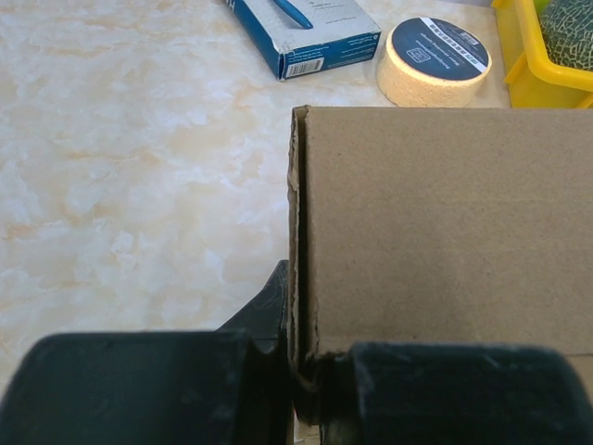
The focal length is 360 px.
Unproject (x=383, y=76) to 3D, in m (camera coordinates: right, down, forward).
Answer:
(0.080, -0.144, 0.353)

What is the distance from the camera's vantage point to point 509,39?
0.400 metres

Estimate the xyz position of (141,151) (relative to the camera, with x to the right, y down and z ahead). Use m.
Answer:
(-0.132, -0.059, 0.296)

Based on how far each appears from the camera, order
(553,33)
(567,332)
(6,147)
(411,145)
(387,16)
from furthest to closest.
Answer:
(387,16) → (553,33) → (6,147) → (411,145) → (567,332)

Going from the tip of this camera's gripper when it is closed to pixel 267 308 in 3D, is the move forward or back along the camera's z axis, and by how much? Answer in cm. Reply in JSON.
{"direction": "back", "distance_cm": 5.5}

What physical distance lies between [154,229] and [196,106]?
12.9 cm

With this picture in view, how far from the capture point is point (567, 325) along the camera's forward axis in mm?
64

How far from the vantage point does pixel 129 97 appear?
0.325m

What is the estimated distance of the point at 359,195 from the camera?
78 mm

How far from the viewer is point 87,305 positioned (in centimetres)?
23.1

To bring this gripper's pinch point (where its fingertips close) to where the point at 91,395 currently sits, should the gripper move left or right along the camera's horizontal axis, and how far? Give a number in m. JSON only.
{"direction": "left", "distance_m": 0.019}

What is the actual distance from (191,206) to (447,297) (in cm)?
23.7

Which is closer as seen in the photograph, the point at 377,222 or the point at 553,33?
the point at 377,222

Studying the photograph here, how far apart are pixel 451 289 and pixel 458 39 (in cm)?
36.9

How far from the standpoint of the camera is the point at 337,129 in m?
0.087

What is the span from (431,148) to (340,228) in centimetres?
3.0

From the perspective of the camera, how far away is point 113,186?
10.89 inches

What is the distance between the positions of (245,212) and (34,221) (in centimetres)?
14.9

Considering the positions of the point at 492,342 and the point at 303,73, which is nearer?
the point at 492,342

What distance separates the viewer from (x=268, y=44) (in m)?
0.342

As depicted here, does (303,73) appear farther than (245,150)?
Yes

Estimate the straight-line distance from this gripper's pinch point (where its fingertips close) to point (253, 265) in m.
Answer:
0.113

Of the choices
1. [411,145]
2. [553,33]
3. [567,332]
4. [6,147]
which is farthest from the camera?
[553,33]

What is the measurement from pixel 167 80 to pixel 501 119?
327 mm

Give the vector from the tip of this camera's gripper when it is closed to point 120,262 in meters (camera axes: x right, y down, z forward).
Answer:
(-0.125, 0.008, 0.098)

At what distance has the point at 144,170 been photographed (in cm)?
28.7

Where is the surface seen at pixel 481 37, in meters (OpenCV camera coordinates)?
(0.217, -0.224, 0.432)
